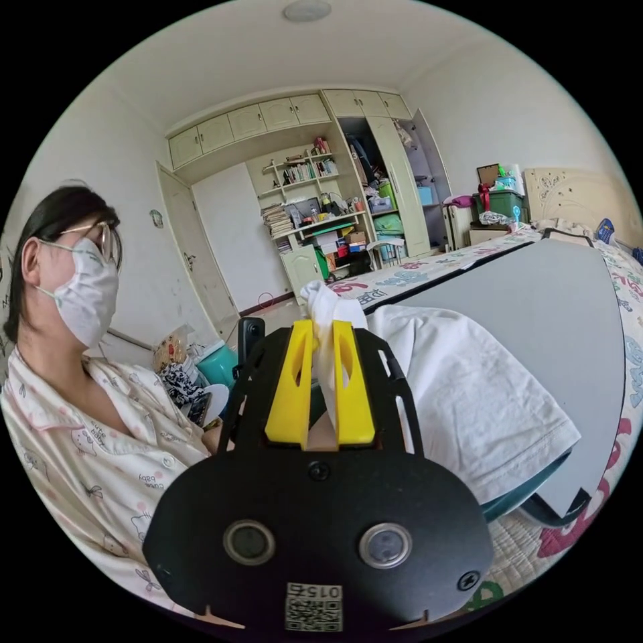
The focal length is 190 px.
> camera distance: the point at <386, 183> less than the point at <276, 260>? (yes/no)
yes
> Distance from the point at <254, 250> to the point at <263, 281>?
2.7 feet
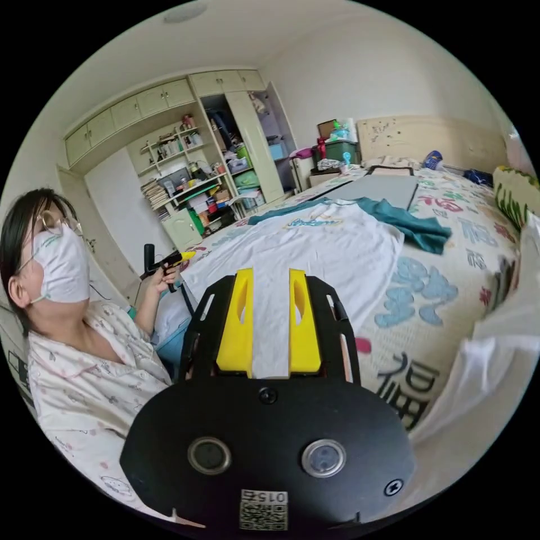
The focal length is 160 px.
> Distance from the point at <351, 163> to the point at <201, 179>?
12.0 feet
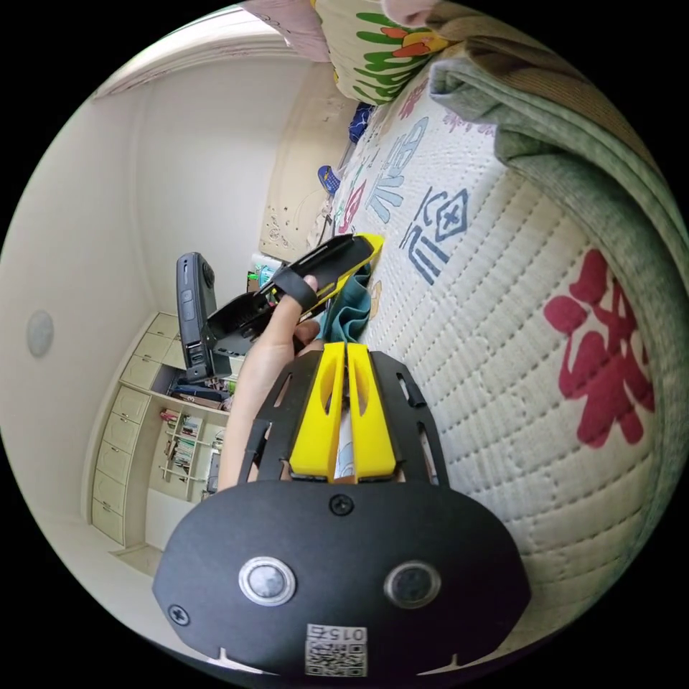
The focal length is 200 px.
> Distance from the point at <179, 359> to the point at <222, 233>?
9.0 feet
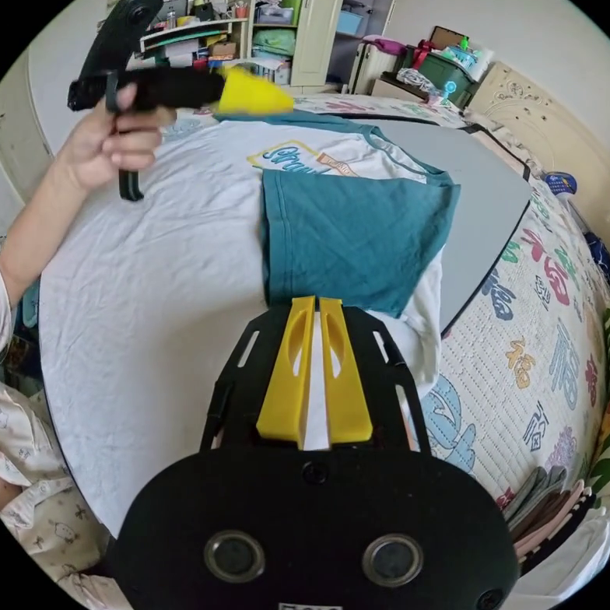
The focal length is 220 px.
> Distance from the point at <494, 231> to the point at <321, 282>?
1.9 feet
